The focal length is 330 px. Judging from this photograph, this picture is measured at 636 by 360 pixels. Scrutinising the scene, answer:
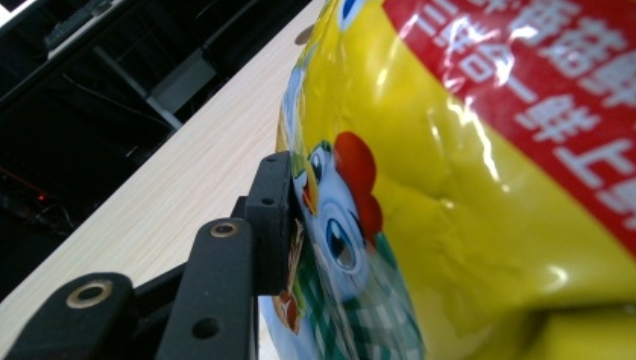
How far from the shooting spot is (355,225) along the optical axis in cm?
6.7

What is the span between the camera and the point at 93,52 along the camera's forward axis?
1.338 m

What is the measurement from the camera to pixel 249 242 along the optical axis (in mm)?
75

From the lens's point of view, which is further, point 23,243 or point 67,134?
point 67,134

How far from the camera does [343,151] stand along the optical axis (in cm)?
6.7

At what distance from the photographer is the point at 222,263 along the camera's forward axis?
68 millimetres

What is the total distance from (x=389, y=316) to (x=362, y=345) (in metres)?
0.014

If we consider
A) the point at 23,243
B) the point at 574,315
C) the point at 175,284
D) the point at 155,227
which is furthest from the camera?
the point at 23,243

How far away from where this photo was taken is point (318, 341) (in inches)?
3.57

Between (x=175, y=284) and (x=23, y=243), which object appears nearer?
(x=175, y=284)

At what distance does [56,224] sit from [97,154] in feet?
1.339

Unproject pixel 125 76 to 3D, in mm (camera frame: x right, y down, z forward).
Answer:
(-846, -453, 1436)

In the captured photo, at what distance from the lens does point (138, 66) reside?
1.523 metres

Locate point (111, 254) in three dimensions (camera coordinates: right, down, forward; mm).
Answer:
(-228, 82, 361)

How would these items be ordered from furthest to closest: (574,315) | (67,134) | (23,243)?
(67,134)
(23,243)
(574,315)

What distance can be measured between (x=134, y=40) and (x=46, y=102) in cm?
48.1

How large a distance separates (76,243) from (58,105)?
1428 millimetres

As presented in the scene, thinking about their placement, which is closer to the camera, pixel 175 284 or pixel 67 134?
pixel 175 284

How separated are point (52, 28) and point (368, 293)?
178.6 cm

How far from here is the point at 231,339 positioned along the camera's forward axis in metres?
0.052

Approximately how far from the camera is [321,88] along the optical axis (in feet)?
0.249

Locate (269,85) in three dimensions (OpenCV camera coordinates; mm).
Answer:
(-63, -121, 426)
